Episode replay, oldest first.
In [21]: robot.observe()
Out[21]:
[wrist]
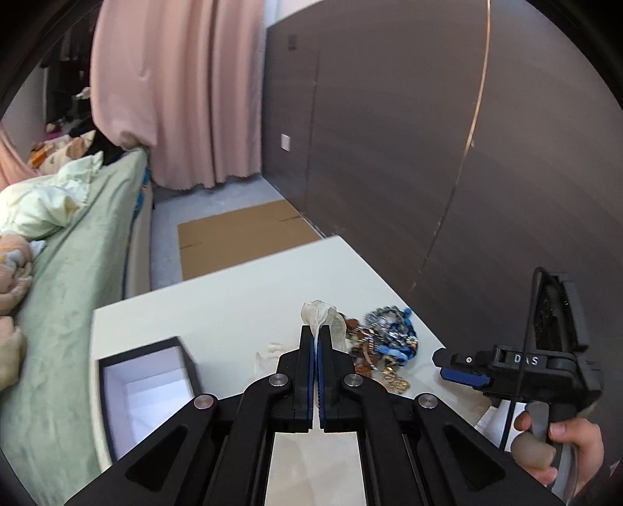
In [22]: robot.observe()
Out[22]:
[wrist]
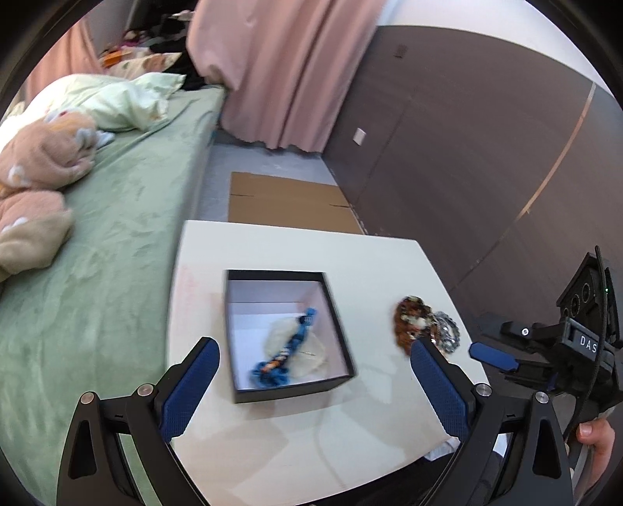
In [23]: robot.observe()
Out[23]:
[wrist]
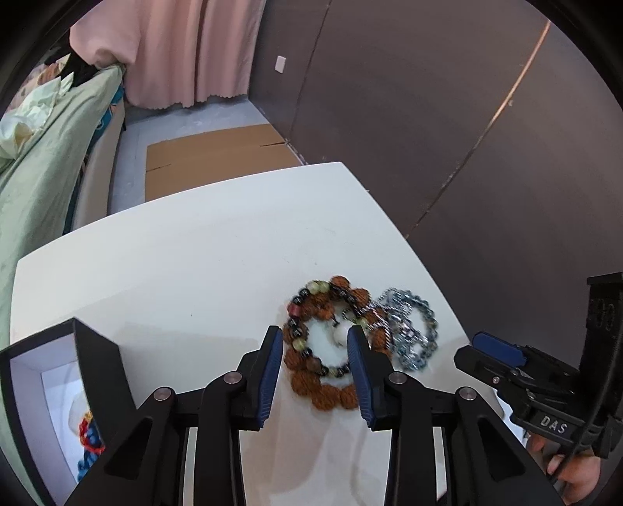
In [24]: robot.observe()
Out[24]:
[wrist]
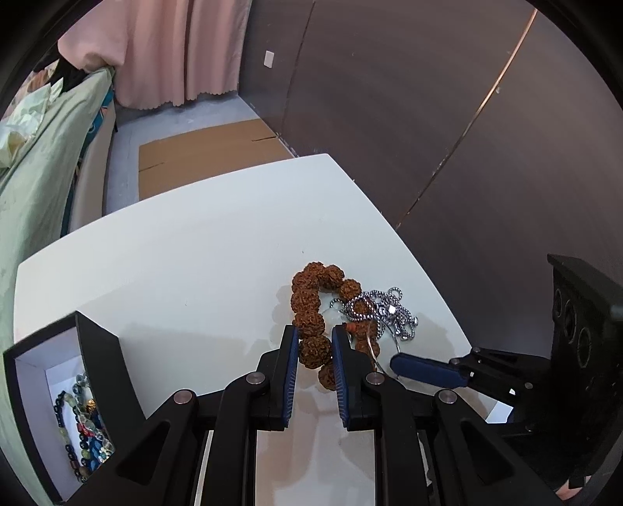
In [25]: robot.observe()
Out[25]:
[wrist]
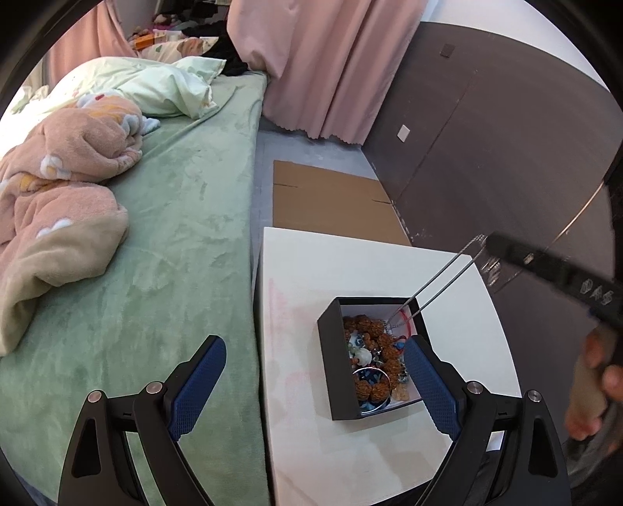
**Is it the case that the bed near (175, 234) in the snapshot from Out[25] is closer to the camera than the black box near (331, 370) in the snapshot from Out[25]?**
No

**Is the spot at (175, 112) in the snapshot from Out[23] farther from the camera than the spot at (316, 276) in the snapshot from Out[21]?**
Yes

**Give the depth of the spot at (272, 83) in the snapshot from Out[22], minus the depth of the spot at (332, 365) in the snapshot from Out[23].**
38.4 inches

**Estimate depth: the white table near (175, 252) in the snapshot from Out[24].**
7.1 inches

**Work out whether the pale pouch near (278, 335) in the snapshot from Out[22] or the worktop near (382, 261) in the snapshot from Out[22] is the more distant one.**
The worktop

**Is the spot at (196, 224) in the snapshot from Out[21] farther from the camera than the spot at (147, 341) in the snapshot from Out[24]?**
Yes

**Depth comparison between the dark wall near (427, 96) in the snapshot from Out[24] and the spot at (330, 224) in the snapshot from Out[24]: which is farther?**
The dark wall near (427, 96) in the snapshot from Out[24]

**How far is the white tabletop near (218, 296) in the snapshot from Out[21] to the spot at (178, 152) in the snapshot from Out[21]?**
54.8 inches

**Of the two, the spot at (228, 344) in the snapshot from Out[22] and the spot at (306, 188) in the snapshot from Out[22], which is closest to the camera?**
The spot at (228, 344) in the snapshot from Out[22]

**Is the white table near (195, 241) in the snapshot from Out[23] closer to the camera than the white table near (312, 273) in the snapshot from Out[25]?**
Yes

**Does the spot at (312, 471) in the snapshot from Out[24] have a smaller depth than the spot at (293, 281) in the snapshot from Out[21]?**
Yes

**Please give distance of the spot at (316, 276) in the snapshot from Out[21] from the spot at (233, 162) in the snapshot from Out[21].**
57.3 inches

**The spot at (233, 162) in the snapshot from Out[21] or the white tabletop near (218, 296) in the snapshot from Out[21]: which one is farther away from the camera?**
The spot at (233, 162) in the snapshot from Out[21]

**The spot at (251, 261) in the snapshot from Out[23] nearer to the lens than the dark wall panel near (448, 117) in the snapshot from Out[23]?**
Yes

